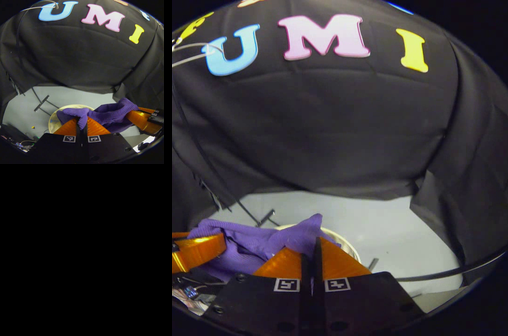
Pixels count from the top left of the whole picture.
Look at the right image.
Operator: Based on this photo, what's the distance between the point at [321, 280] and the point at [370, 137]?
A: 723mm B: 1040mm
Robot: A
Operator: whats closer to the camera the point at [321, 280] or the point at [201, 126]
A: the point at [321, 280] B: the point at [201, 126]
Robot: A
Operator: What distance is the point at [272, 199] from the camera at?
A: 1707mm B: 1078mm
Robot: B
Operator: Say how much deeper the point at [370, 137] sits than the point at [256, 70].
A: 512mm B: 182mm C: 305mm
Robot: C
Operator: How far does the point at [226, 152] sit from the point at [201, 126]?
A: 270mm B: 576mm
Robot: A
